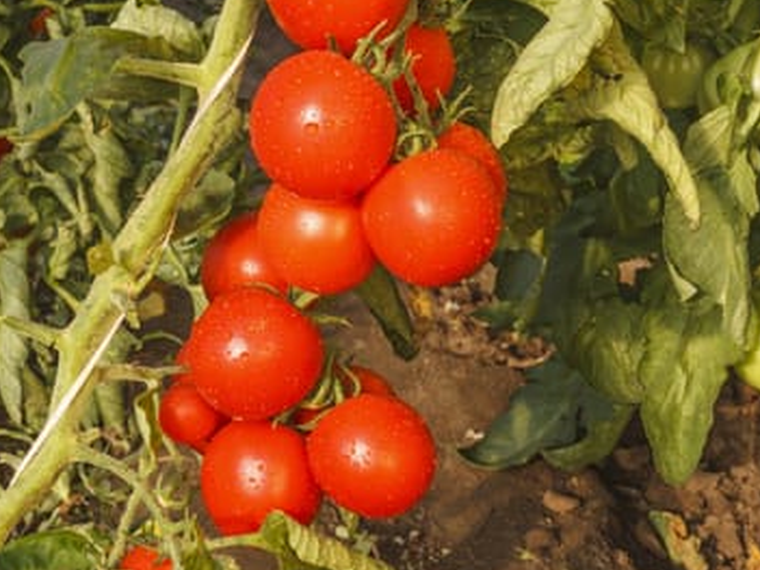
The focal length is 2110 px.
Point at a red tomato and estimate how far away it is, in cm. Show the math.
Position in the image: (321, 126)
Endpoints: (271, 70), (373, 178)
Size in pixels = sqrt((373 - 271)^2 + (178 - 70)^2) = 149 px
Actual size ≈ 5.7 cm
Distance from the camera = focal length * actual size / size in pixels = 2110 * 5.7 / 149 = 80.7 cm
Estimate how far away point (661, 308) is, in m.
1.18
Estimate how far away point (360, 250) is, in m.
0.85
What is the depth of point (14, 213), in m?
1.31
